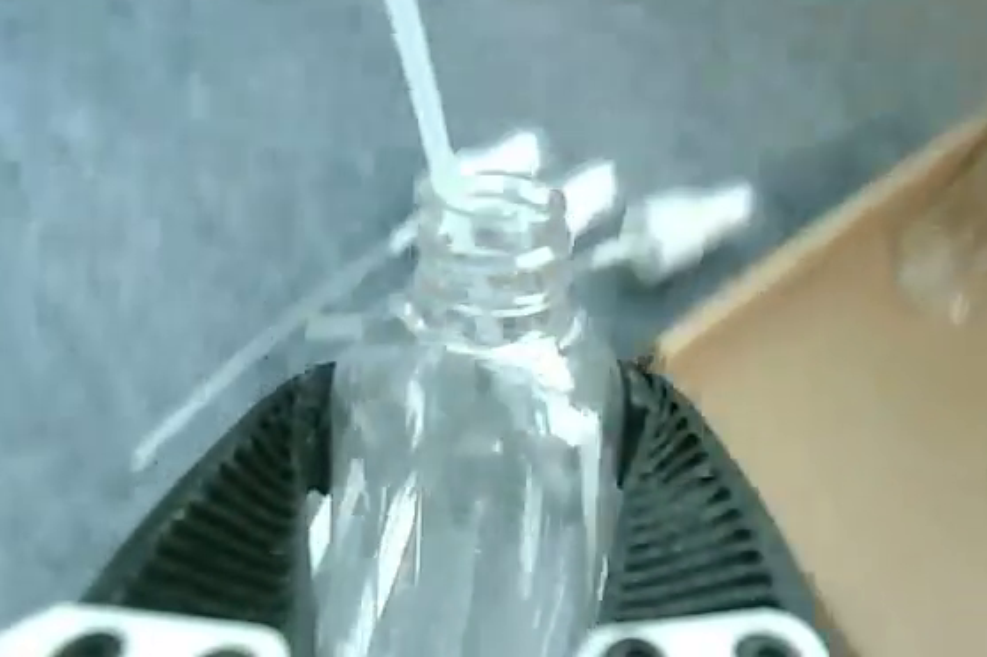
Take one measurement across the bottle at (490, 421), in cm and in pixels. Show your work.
True size ≈ 3.8 cm
Edges: (333, 408), (617, 433)
Apparent size = √((617 - 333)² + (433 - 408)²) = 285 px
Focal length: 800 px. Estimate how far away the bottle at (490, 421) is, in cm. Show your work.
Distance from the camera = focal length · true size / apparent size = 800 · 3.8 / 285 = 10.7 cm
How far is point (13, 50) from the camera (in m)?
0.262
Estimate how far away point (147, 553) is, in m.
0.080
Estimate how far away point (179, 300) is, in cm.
23.0
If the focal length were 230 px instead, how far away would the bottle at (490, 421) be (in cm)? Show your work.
Distance from the camera = focal length · true size / apparent size = 230 · 3.8 / 285 = 3.1 cm
